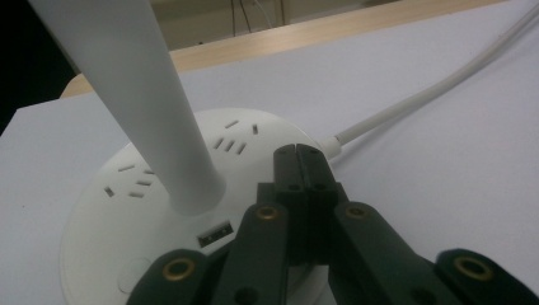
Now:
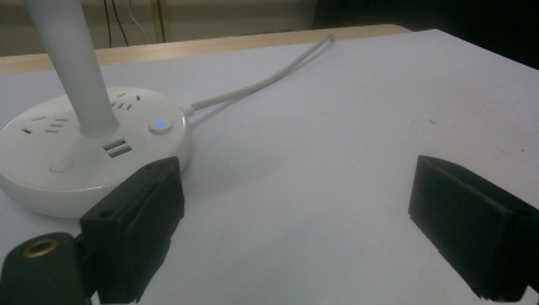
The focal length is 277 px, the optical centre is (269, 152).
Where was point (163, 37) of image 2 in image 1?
[282, 15]
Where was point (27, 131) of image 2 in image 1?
[109, 192]
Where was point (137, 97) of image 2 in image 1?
[254, 127]
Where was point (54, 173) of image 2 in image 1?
[123, 290]
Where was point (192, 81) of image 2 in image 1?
[329, 84]
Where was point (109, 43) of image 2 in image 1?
[233, 28]
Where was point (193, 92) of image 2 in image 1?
[332, 102]
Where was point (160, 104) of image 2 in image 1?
[288, 143]
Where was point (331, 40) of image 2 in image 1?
out of view
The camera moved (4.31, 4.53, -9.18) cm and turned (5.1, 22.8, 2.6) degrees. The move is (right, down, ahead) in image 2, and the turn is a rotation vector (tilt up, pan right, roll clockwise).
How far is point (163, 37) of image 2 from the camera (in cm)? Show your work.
In image 1: (282, 15)
Lens distortion: small
With the camera's turn undone = (282, 15) rotated by (-5.1, -22.8, -2.6) degrees = (163, 39)
Parallax in y = 39 - 37 = 2 px, too small to triangulate
Depth ≈ 135.3 cm
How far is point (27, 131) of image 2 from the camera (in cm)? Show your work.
In image 1: (109, 192)
Lens distortion: small
With the camera's turn undone = (109, 192) rotated by (-5.1, -22.8, -2.6) degrees = (-100, 255)
Parallax in x = -100 - 27 = -127 px
Pixels from centre = -100 - 269 = -369 px
Depth = (focal length * move right - pixels from centre * move ahead) / parallax = (277 * 4.31 - (-369) * (-9.18)) / (-127) = (1193.87 - 3387.42) / (-127) = -2193.55 / (-127) = 17.3 cm
